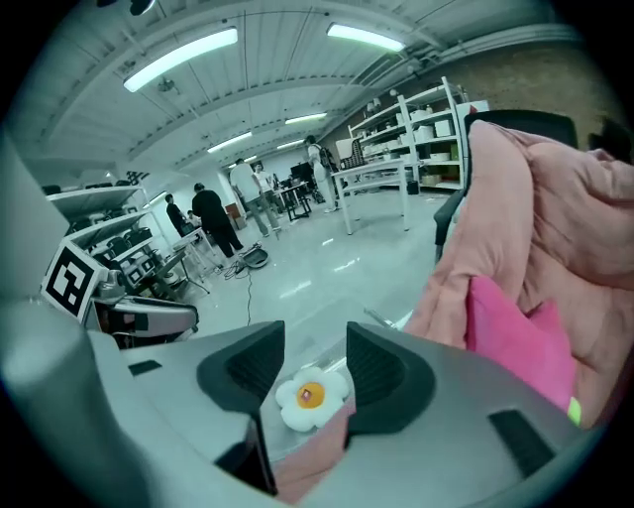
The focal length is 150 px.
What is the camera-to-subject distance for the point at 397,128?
235.5cm

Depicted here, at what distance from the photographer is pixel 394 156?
2817 millimetres

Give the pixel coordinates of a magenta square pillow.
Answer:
[520, 336]

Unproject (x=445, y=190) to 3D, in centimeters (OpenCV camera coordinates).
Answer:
(260.5, -116.1, 235.7)

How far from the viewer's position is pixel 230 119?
2475 mm

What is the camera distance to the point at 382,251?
1376mm

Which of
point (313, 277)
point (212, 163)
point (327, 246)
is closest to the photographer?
point (313, 277)

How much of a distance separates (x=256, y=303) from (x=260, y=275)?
1.544 feet

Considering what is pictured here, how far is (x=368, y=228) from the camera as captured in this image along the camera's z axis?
1.90 metres

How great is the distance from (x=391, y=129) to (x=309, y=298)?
3580 millimetres

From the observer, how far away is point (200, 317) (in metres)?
1.24

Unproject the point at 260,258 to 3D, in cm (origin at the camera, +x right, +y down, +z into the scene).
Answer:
(-79.7, 14.4, 199.4)

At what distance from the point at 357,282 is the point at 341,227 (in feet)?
3.99

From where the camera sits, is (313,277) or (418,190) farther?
(418,190)

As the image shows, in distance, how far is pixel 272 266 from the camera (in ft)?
5.86

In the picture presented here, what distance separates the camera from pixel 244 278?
5.642 ft

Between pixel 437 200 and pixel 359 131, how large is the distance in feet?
9.85

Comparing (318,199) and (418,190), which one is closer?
(418,190)
